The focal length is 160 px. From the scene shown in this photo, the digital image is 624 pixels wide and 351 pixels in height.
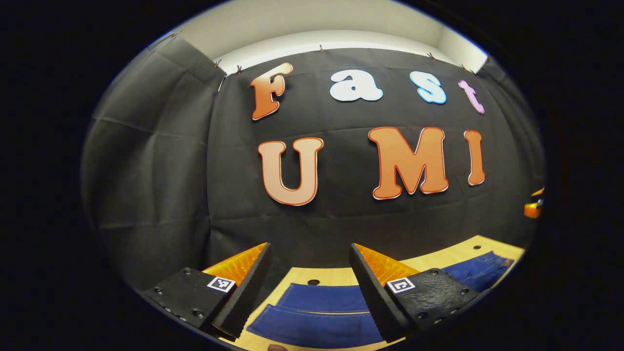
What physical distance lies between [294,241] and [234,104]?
0.835m

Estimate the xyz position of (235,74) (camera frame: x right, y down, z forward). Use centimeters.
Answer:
(-45.2, -70.4, 64.6)

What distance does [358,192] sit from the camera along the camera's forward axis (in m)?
0.555

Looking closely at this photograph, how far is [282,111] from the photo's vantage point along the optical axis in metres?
0.604

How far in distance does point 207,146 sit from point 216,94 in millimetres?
360

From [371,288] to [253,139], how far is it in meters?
0.716

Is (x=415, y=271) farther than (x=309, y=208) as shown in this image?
No

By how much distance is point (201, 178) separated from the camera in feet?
2.034

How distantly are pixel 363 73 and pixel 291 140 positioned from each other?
474 mm

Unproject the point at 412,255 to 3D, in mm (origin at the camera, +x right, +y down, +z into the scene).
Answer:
(502, 433, 566)

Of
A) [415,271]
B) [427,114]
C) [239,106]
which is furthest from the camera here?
[239,106]

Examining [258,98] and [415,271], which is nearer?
[415,271]

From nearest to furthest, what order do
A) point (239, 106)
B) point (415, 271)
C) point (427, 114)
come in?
point (415, 271) → point (427, 114) → point (239, 106)

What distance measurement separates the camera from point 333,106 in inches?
21.63

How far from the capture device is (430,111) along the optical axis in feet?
1.512

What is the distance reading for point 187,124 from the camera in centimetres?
51.1

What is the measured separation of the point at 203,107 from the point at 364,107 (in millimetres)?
772

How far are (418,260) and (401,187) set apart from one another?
483 millimetres

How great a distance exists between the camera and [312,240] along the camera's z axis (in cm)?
64.3

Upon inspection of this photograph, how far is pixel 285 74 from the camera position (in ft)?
1.916

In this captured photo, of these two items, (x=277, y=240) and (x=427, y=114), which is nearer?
(x=427, y=114)

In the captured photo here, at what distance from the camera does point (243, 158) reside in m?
0.663

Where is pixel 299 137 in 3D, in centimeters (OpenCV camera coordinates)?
(-4.7, -18.2, 59.3)
